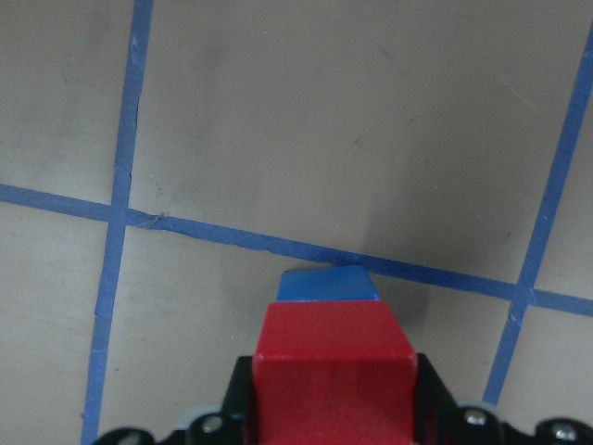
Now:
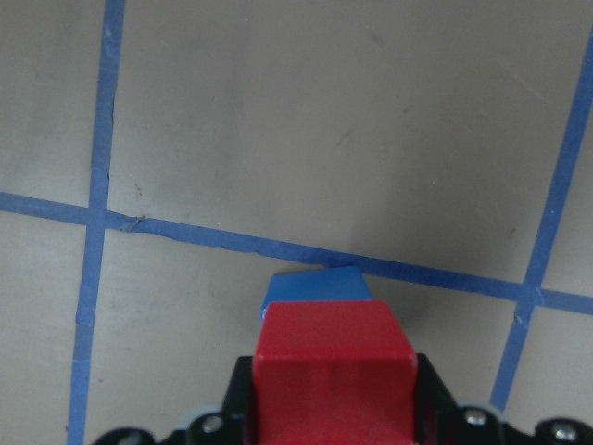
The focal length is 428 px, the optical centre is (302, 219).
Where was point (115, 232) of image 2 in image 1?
[135, 228]
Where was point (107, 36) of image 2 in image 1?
[134, 45]
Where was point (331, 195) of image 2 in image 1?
[340, 197]
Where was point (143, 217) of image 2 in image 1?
[162, 215]
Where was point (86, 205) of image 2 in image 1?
[108, 203]
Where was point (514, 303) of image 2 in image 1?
[509, 302]
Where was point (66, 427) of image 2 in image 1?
[81, 414]
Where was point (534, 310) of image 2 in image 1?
[527, 309]
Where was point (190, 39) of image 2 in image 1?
[211, 49]
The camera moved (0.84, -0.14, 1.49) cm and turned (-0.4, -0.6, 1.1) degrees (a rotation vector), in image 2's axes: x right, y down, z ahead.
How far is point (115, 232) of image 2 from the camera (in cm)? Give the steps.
In image 1: (135, 228)
Lens distortion: small
Corrected for the turn = (135, 228) rotated by (0.4, 0.6, -1.1) degrees = (140, 228)
Disparity in x = 140 − 115 = 25 px
Pixels from centre = 140 − 302 = -162 px
Depth = (focal length × move right − pixels from centre × move ahead) / disparity = (428 × 0.84 − (-162) × 1.49) / 25 = (359.52 − (-241.38)) / 25 = 600.9 / 25 = 24.0 cm
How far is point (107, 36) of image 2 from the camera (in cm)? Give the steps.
In image 1: (134, 45)
Lens distortion: small
Corrected for the turn = (134, 45) rotated by (0.4, 0.6, -1.1) degrees = (135, 45)
Disparity in x = 135 − 107 = 28 px
Pixels from centre = 135 − 302 = -167 px
Depth = (focal length × move right − pixels from centre × move ahead) / disparity = (428 × 0.84 − (-167) × 1.49) / 28 = (359.52 − (-248.83)) / 28 = 608.35 / 28 = 21.7 cm
